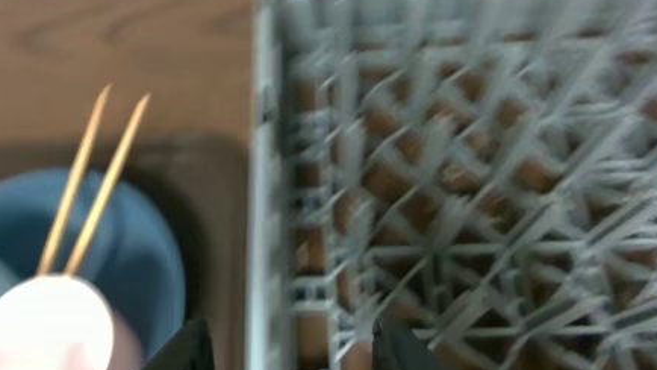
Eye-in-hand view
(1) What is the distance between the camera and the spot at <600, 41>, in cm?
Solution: Maybe 41.9cm.
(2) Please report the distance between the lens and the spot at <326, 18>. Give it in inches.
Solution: Estimated at 16.4in.
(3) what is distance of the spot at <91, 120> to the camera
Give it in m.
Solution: That's 0.403m.
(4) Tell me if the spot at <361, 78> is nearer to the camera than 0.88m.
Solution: yes
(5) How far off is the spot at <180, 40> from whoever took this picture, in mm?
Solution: Around 450mm.
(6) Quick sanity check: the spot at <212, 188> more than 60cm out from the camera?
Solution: no
